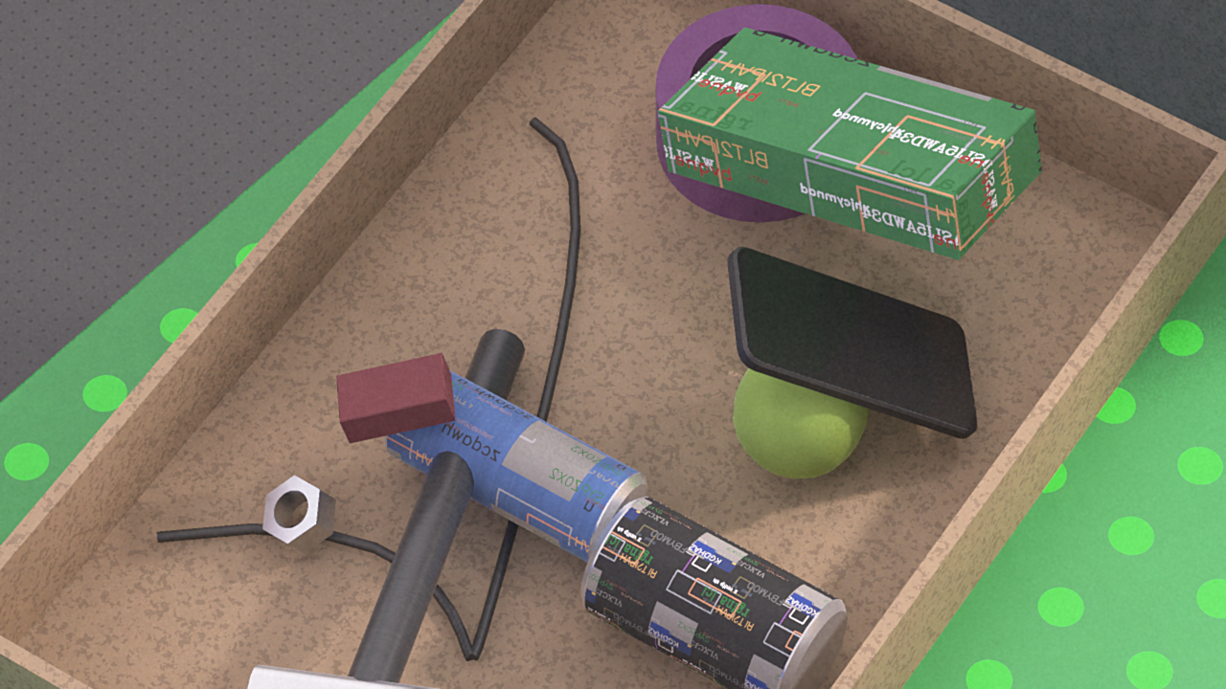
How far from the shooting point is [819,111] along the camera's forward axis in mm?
2545

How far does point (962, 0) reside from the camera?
3.17 metres

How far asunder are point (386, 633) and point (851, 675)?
0.751 ft

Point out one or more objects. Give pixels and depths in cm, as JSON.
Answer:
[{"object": "box", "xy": [851, 142], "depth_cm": 252.0}]

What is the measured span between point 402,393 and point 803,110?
0.855ft

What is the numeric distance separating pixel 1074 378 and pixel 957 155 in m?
0.13

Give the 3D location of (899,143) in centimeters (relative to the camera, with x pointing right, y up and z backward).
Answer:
(14.7, 10.4, -251.4)

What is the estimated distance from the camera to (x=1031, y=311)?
8.540 ft

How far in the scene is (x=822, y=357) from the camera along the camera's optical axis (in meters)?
2.49

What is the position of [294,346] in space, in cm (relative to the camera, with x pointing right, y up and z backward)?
(-16.9, -0.1, -259.6)

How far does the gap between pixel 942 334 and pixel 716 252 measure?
145mm

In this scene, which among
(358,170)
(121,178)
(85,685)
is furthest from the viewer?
(121,178)

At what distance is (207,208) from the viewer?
3.68 meters

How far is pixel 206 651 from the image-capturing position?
248.9 cm

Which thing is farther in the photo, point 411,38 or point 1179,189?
point 411,38

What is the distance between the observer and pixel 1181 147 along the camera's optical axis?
258.8 cm

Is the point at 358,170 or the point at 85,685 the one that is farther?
the point at 358,170

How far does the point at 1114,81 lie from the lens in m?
3.10
